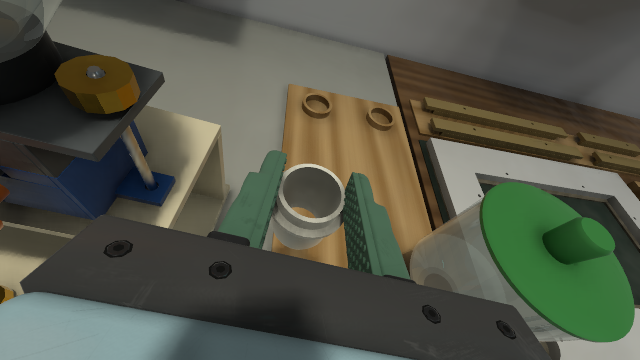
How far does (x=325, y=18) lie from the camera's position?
595 millimetres

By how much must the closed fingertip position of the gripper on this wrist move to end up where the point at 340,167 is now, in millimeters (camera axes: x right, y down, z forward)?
(34, -17, 244)

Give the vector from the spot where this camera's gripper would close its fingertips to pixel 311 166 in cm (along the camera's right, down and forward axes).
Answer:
(-0.3, -0.6, 0.4)

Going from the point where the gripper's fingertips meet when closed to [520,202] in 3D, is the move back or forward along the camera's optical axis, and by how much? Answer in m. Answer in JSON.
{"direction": "forward", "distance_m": 0.050}

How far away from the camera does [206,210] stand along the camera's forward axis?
30.3 cm

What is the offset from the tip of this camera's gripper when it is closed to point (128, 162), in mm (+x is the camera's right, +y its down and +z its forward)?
(-125, -10, 21)

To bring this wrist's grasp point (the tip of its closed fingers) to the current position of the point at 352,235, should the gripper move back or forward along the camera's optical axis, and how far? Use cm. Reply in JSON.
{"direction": "back", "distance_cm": 3.5}

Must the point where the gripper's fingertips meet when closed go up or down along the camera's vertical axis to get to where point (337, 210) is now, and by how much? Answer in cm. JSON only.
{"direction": "down", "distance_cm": 1.9}

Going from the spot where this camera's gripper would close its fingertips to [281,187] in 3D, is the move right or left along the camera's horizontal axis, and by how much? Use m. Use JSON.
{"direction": "left", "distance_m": 0.019}

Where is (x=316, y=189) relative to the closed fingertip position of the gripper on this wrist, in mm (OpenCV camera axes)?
(0, 8, 21)

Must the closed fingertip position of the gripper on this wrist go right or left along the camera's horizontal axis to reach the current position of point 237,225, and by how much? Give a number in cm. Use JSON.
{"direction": "left", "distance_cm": 2.5}

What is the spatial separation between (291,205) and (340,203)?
5.4 cm

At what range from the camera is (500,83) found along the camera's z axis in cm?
72.5

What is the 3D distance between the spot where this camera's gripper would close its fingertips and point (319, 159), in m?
0.244

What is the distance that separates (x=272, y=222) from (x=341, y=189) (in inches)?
1.99

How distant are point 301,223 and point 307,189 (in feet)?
0.137

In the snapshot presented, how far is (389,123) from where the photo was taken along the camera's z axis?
487mm

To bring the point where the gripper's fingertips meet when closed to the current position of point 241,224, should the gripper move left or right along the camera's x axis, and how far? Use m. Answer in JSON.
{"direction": "left", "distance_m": 0.024}

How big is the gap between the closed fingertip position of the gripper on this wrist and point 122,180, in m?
0.129

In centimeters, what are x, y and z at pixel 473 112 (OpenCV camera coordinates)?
(32.6, -14.3, 55.4)
